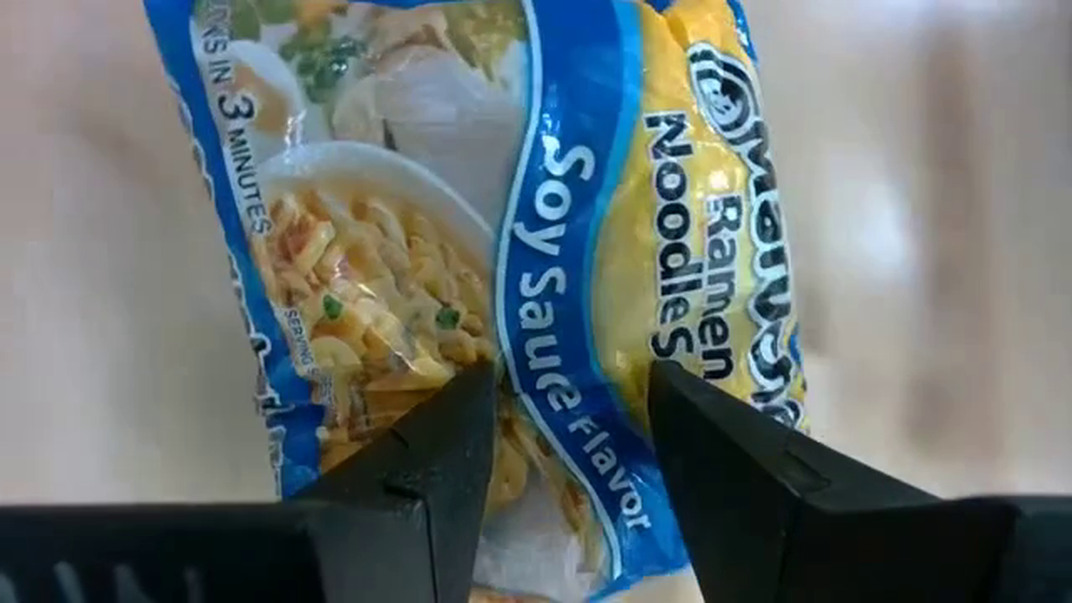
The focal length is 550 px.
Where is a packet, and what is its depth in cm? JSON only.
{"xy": [486, 159], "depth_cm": 8.9}
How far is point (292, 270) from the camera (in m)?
0.090
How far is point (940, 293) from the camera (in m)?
0.153
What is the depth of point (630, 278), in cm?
9.4
